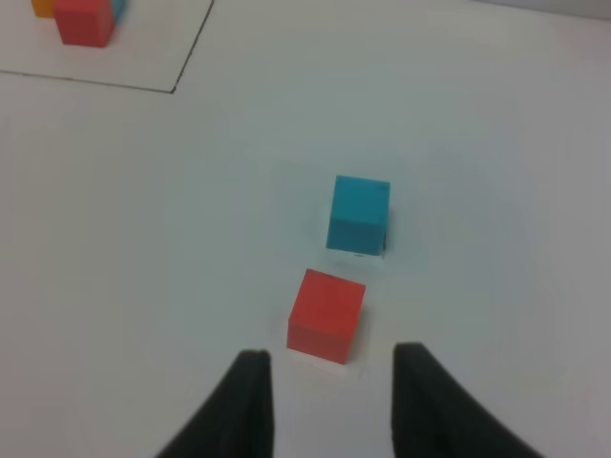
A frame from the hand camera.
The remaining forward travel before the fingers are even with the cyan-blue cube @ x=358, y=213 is 28.3 cm.
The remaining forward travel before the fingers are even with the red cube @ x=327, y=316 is 21.4 cm.
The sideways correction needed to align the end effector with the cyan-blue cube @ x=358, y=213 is 4.2 cm right.
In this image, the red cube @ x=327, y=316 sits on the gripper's right.
